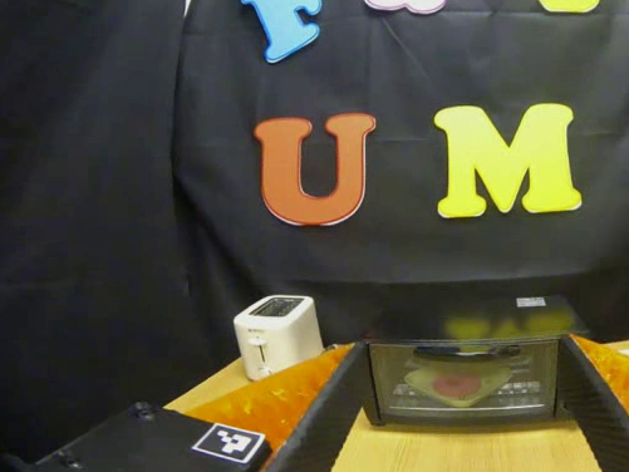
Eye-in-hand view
> How far away from the viewer does the food at [455, 383] sit?
0.514 m.
> What is the distance between the camera and the spot at [467, 207]?
0.857 m.
> What's the depth of the spot at [227, 327] in this frame?
1.124 m.
